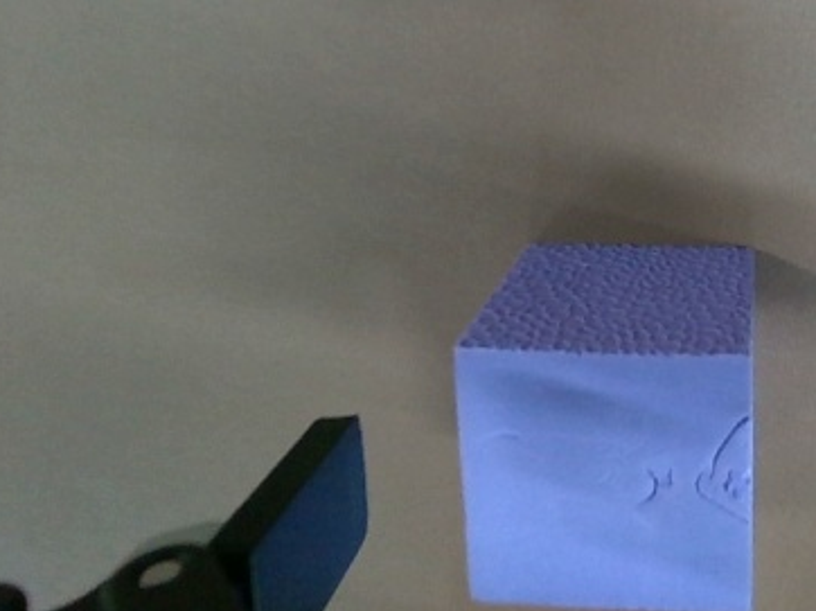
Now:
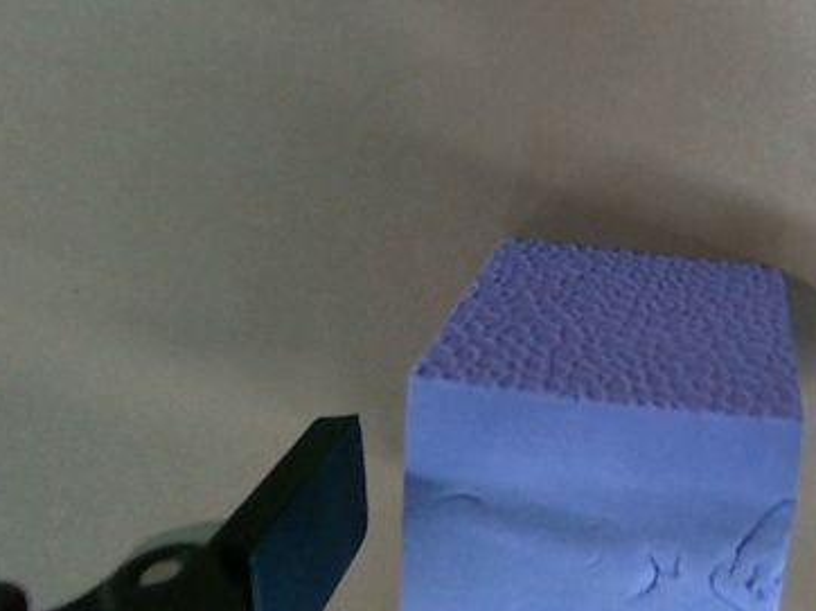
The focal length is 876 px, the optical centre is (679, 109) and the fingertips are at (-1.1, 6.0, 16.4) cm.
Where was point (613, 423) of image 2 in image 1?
[608, 369]
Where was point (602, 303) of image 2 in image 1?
[604, 285]
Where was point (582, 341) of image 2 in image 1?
[586, 314]
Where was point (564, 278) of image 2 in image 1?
[575, 270]
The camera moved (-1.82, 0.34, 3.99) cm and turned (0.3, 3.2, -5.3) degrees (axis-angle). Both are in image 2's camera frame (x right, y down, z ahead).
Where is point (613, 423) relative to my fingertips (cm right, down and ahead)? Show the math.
Same point in image 1: (608, 369)
Lens distortion: small
Without the rotation = (608, 369) rotated by (-0.3, -3.2, 5.3) degrees = (534, 366)
Parallax in x = 534 - 613 = -79 px
Pixels from centre = 534 - 679 = -145 px
Depth = (focal length · move right - pixels from centre · move ahead) / parallax = (876 · (-1.82) - (-145) · 3.99) / (-79) = (-1594.32 - (-578.55)) / (-79) = -1015.77 / (-79) = 12.9 cm
Right of the camera = (x - centre x) · depth / focal length = (613 - 679) · 12.9 / 876 = -1.0 cm
Down from the camera = (y - centre y) · depth / focal length = (423 - 109) · 12.9 / 876 = 4.6 cm
From the fingertips = (right, down, depth) - fingertips = (-1.0, 4.6, 12.9) - (-1.1, 6.0, 16.4) = (0.1, -1.4, -3.5) cm
Would the fingertips close on that exact spot? maybe
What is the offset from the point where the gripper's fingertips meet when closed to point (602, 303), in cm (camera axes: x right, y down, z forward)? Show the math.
Same point in image 1: (604, 285)
Lens distortion: small
Without the rotation = (604, 285) rotated by (-0.3, -3.2, 5.3) degrees = (538, 281)
Parallax in x = 538 - 602 = -64 px
Pixels from centre = 538 - 679 = -141 px
Depth = (focal length · move right - pixels from centre · move ahead) / parallax = (876 · (-1.82) - (-141) · 3.99) / (-64) = (-1594.32 - (-562.59)) / (-64) = -1031.73 / (-64) = 16.1 cm
Right of the camera = (x - centre x) · depth / focal length = (602 - 679) · 16.1 / 876 = -1.4 cm
Down from the camera = (y - centre y) · depth / focal length = (303 - 109) · 16.1 / 876 = 3.6 cm
From the fingertips = (right, down, depth) - fingertips = (-1.4, 3.6, 16.1) - (-1.1, 6.0, 16.4) = (-0.3, -2.4, -0.3) cm
Would the fingertips close on that exact spot? no
